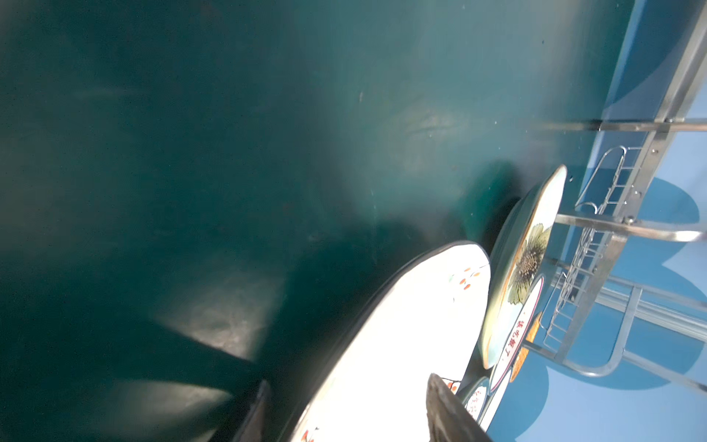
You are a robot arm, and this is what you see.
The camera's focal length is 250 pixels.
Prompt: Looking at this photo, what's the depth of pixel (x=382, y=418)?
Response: 14.4 centimeters.

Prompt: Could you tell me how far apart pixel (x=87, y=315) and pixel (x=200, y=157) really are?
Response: 4.0 centimeters.

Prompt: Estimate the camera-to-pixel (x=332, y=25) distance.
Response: 7.0 centimeters.

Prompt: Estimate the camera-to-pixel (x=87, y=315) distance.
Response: 5.3 centimeters.

